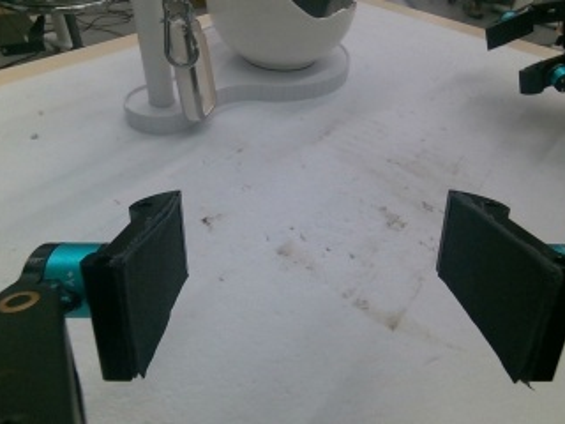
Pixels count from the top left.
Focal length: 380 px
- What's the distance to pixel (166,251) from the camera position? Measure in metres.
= 0.092
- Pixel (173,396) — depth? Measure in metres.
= 0.157
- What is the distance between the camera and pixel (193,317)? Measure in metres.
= 0.184
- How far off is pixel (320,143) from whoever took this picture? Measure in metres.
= 0.302
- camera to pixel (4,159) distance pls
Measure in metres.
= 0.255
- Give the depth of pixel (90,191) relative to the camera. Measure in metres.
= 0.240
